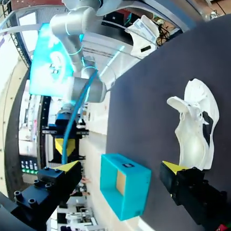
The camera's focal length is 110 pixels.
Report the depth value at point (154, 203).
38.0 centimeters, roughly.
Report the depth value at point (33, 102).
517.9 centimeters, roughly.
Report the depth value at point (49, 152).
605.3 centimeters, roughly.
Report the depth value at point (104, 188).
71.2 centimeters, roughly.
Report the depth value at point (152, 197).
40.1 centimeters, roughly.
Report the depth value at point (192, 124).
24.7 centimeters, roughly.
